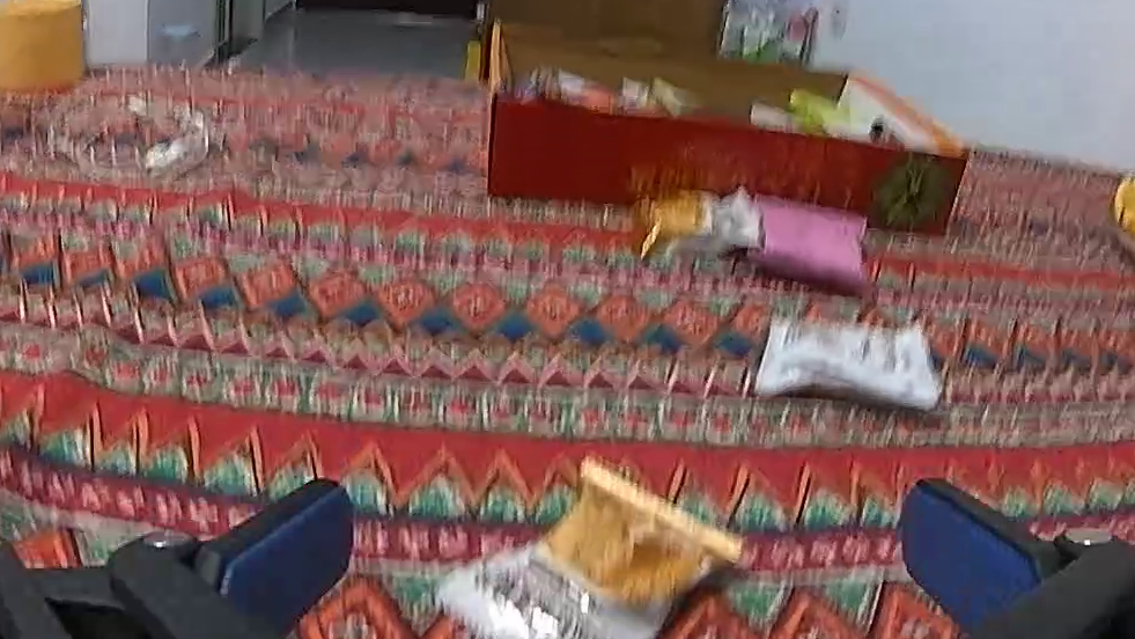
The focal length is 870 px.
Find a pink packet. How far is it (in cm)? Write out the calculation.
Location: (806, 242)
Endpoints: (762, 235), (862, 255)
Size in the image = √((862 - 762)² + (255 - 235)²) = 102 px
Actual size ≈ 6.1 cm
Depth = focal length · actual size / size in the image = 870 · 6.1 / 102 = 52.0 cm
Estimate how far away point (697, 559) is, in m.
0.266
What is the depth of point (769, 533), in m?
0.302
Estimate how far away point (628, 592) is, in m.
0.250
